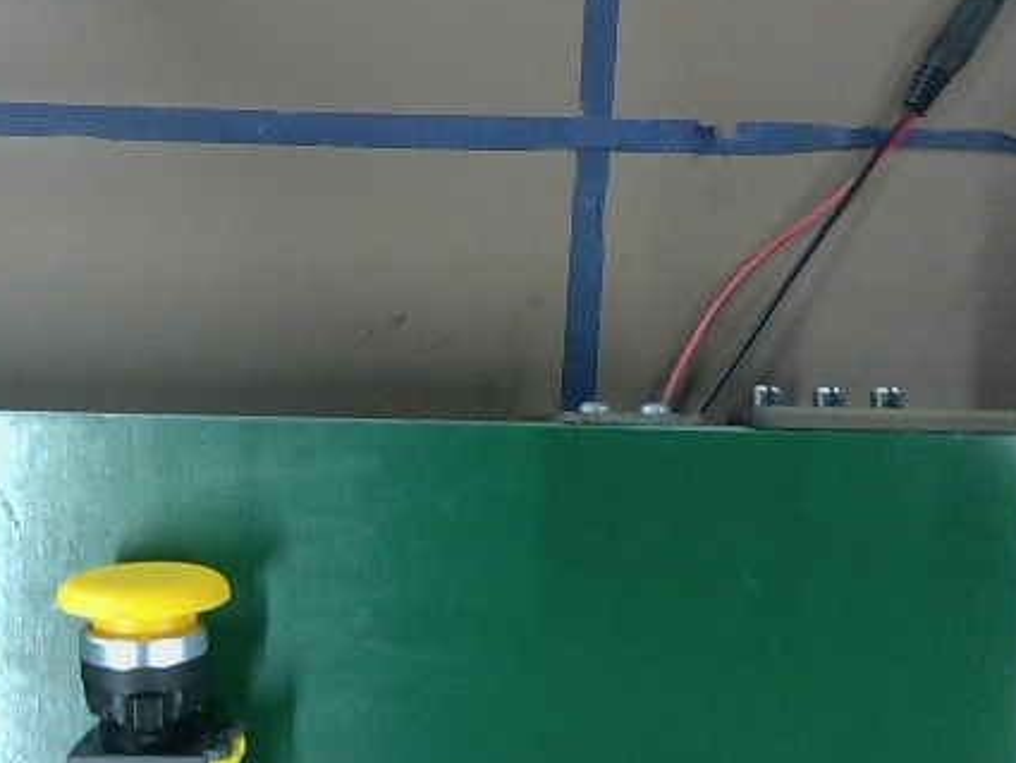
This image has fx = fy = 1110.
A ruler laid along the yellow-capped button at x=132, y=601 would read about 38 mm.
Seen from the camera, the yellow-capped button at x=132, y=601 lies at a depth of 252 mm.
